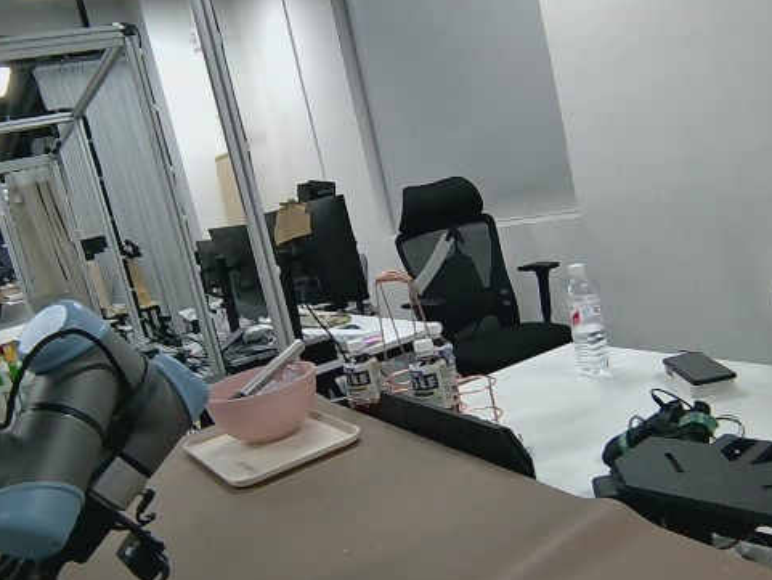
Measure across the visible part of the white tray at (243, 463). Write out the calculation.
Actual size ≈ 25.8 cm
Edge pixels: (203, 464), (358, 433)
Apparent size = sqrt((358 - 203)^2 + (464 - 433)^2) = 158 px
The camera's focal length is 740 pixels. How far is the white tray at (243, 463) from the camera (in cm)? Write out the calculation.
Depth = focal length * actual size / apparent size = 740 * 25.8 / 158 = 120.8 cm
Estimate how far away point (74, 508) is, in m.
0.592
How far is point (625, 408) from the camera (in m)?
1.297
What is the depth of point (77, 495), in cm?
59.9
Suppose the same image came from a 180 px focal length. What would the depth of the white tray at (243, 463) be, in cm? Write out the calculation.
Depth = focal length * actual size / apparent size = 180 * 25.8 / 158 = 29.4 cm
